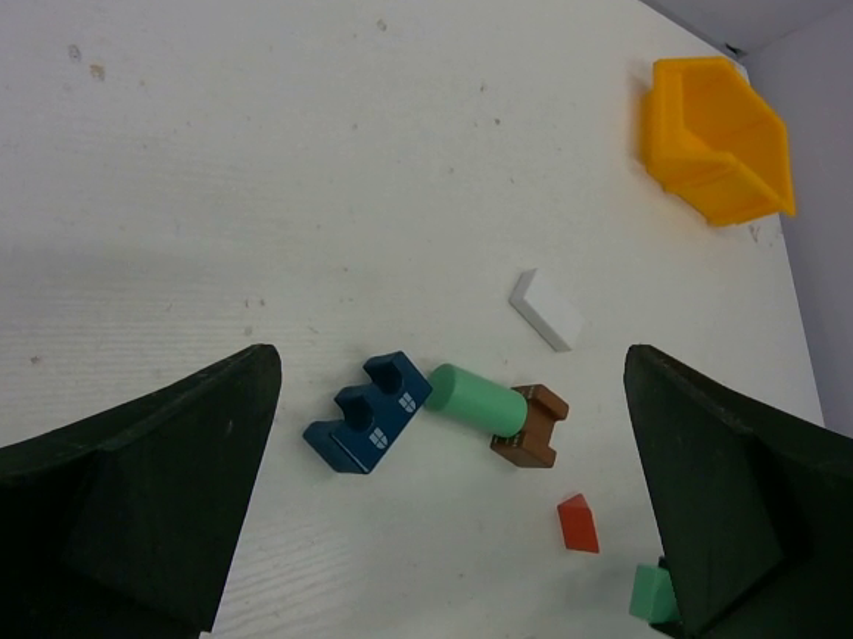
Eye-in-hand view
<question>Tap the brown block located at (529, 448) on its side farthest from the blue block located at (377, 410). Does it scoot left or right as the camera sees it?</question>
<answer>left</answer>
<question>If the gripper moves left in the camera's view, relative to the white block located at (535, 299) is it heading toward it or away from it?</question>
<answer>away from it</answer>
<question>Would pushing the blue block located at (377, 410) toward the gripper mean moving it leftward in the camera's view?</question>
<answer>no</answer>
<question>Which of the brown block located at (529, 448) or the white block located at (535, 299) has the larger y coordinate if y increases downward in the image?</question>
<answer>the brown block</answer>
